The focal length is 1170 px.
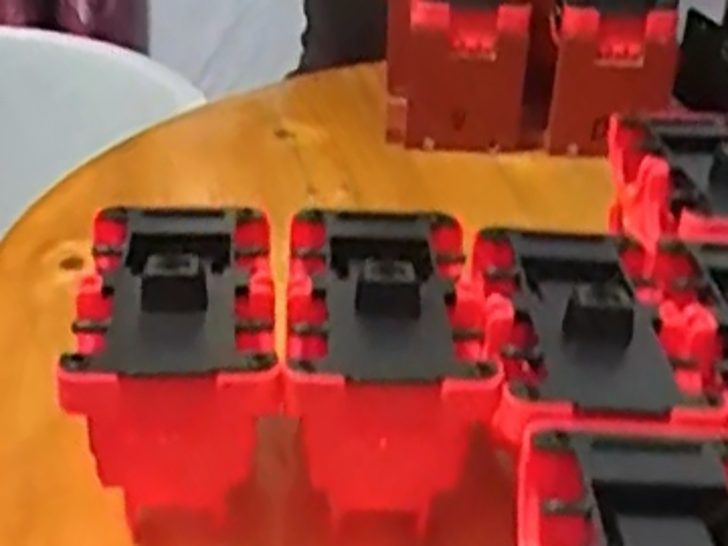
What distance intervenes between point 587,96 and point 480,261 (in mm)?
381

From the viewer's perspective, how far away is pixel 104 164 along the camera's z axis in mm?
864

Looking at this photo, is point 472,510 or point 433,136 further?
point 433,136

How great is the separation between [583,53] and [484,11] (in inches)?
3.09

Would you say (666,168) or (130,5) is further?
(130,5)

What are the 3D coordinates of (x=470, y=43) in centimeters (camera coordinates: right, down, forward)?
(7.8, -16.9, 86.5)

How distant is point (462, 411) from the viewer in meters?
0.423

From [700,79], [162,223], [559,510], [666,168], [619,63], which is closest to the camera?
[559,510]

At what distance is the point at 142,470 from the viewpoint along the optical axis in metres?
0.452

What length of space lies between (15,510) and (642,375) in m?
0.264

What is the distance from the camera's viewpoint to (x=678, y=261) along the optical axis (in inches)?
21.02

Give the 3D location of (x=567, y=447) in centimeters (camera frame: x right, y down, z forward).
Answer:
(6.8, 5.9, 39.2)

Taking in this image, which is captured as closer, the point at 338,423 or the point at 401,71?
the point at 338,423

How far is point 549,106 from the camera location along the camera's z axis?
0.873m

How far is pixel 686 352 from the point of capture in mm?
465

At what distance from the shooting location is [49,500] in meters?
0.486

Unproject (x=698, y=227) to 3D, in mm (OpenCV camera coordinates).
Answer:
(159, -22, 560)

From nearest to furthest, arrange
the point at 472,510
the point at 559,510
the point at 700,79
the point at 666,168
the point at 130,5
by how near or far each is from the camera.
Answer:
the point at 559,510 → the point at 472,510 → the point at 666,168 → the point at 700,79 → the point at 130,5

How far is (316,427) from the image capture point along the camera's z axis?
435 millimetres

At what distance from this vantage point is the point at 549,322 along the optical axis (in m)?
0.465

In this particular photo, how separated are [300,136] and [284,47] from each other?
981mm

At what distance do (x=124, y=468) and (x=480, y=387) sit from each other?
141mm
